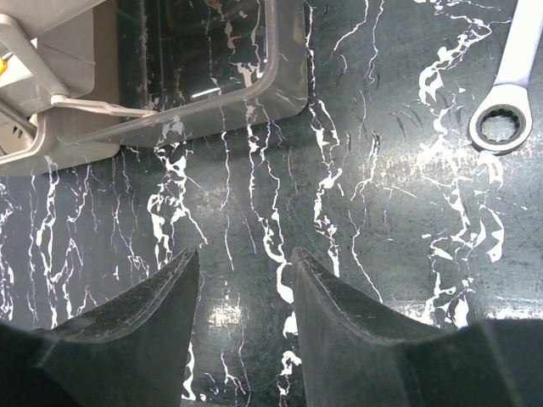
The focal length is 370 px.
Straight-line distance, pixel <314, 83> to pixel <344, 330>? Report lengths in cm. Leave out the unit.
28.6
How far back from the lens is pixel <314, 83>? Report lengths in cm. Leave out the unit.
32.5
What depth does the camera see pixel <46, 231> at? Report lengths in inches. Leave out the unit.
18.9
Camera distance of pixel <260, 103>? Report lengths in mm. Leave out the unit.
274
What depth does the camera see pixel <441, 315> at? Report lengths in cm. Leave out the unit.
27.4
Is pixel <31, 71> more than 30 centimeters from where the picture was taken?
no
